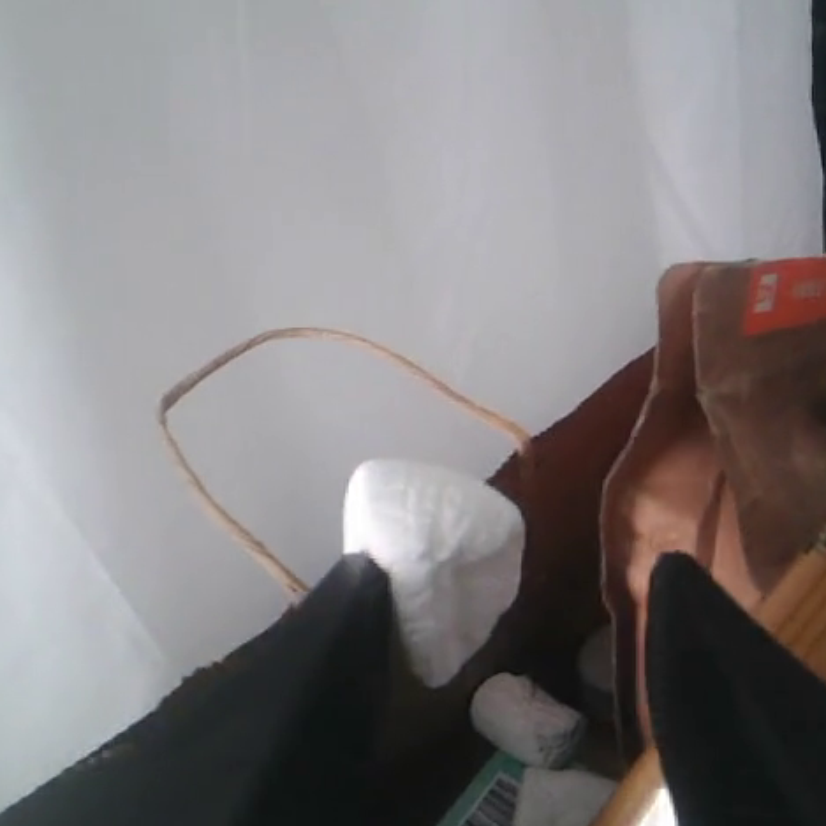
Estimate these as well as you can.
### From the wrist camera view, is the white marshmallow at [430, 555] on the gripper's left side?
yes

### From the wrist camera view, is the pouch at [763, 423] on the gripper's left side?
no

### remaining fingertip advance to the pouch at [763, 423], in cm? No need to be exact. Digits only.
7

